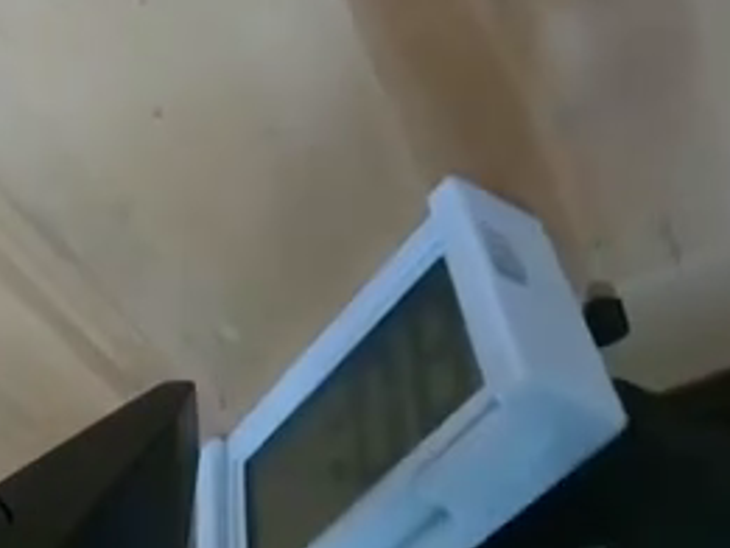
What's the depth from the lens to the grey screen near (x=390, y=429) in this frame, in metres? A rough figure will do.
0.11 m
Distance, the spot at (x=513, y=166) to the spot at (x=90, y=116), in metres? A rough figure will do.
0.05 m
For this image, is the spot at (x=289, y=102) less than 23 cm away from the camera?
Yep
